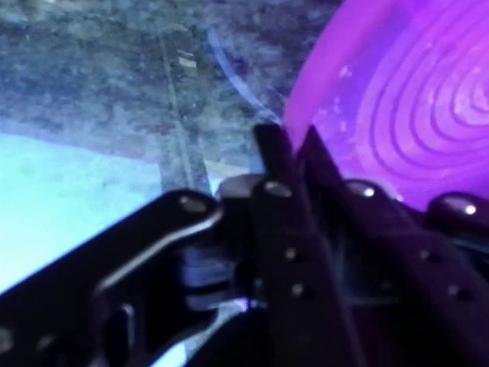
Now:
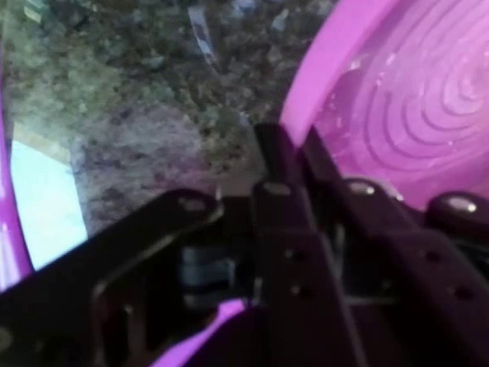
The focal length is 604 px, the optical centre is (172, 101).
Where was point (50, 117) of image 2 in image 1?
hidden
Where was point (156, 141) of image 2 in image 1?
hidden
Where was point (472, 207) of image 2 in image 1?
on the gripper
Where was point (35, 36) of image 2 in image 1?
hidden
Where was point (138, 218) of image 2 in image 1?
on the gripper
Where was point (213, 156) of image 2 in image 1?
hidden
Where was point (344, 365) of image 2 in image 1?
on the gripper
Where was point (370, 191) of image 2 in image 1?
on the gripper
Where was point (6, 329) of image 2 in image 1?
on the gripper
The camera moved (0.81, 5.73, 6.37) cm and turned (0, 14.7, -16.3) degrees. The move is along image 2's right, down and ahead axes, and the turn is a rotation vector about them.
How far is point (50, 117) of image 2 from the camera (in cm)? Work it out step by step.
In image 1: hidden, so can't triangulate
Depth ≈ 22.2 cm
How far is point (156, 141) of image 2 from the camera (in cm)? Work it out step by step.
In image 1: hidden, so can't triangulate
Depth ≈ 23.6 cm
